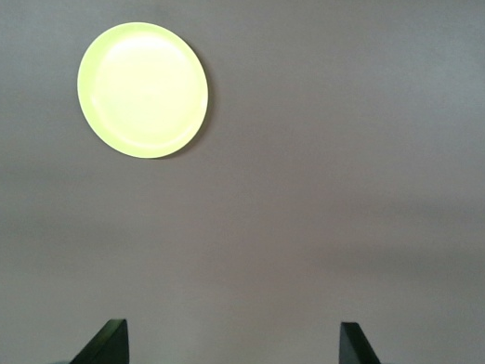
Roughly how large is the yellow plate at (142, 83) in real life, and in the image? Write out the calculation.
Physical span ≈ 18.5 cm
Edge pixels: (94, 41), (191, 138)
Span in pixels = √((191 − 94)² + (138 − 41)²) = 137 px
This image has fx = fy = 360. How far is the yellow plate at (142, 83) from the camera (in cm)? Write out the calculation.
Distance from the camera = focal length × physical span ÷ span in pixels = 360 × 18.5 ÷ 137 = 48.6 cm
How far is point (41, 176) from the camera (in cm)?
55.7
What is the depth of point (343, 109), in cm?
52.0
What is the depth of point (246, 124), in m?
0.53
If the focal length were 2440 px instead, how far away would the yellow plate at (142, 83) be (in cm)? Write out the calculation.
Distance from the camera = focal length × physical span ÷ span in pixels = 2440 × 18.5 ÷ 137 = 329.5 cm
